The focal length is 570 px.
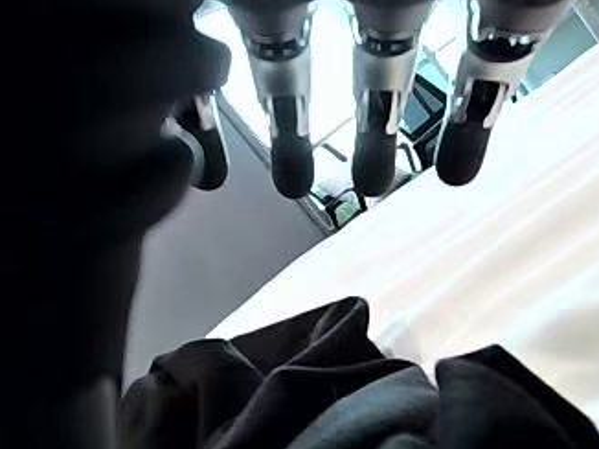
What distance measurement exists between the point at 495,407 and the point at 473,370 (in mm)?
13

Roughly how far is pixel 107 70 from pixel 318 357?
164 mm

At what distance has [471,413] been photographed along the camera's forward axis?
8.1 cm

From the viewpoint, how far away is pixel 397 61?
0.470 ft

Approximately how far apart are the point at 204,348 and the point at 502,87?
0.174 m

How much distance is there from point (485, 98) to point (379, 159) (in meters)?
0.036

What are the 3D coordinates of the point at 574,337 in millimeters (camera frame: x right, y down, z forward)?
(77, 31, 151)

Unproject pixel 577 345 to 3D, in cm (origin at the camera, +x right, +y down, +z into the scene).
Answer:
(7.6, 3.2, 14.7)

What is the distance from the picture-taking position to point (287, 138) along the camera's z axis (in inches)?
6.68

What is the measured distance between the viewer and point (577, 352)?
145 mm

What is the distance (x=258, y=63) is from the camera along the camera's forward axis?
0.477 ft

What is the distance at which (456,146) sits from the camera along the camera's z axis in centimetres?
16.0

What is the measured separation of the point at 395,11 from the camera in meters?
0.100

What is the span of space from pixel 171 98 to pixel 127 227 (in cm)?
1.4

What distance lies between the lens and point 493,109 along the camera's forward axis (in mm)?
147

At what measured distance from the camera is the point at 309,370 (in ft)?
0.603

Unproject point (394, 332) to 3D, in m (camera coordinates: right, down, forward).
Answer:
(0.046, 0.052, 0.271)

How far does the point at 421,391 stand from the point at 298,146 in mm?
88
